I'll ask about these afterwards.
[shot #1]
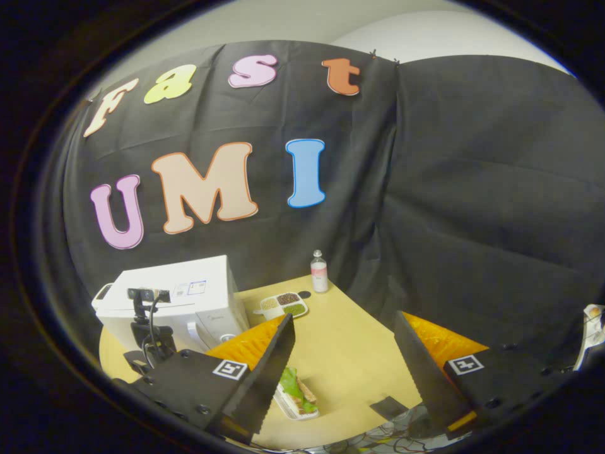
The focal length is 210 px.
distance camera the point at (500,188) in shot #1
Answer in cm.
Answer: 43.2 centimetres
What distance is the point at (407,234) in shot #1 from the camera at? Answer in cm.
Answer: 85.7 centimetres
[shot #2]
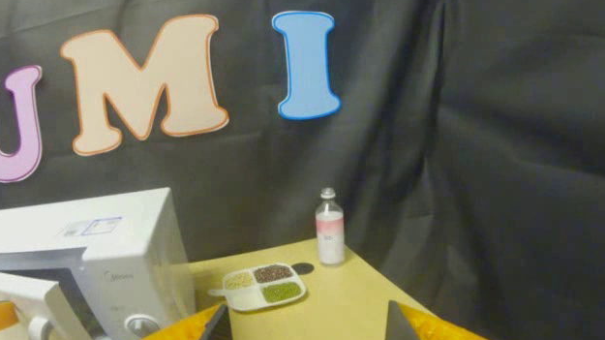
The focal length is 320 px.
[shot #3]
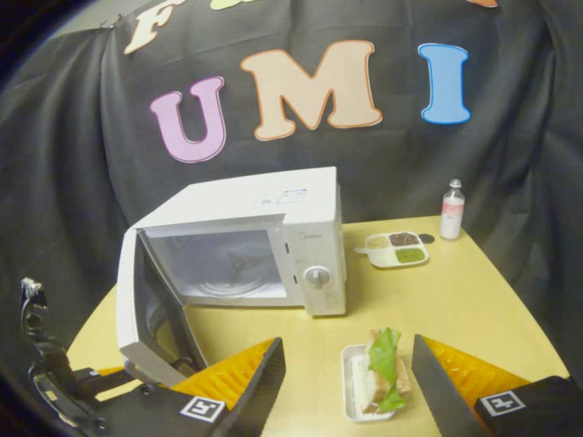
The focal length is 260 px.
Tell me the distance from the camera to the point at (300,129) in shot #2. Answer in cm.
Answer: 75.3 centimetres
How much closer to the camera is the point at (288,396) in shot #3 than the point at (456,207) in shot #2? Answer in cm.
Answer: 55.0 centimetres
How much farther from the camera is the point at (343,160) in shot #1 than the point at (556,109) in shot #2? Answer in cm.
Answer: 27.6 centimetres
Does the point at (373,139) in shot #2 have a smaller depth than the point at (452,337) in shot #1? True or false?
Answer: false
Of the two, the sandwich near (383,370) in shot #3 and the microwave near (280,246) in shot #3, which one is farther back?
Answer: the microwave
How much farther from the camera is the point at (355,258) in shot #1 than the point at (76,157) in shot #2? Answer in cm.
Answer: 45.2 centimetres
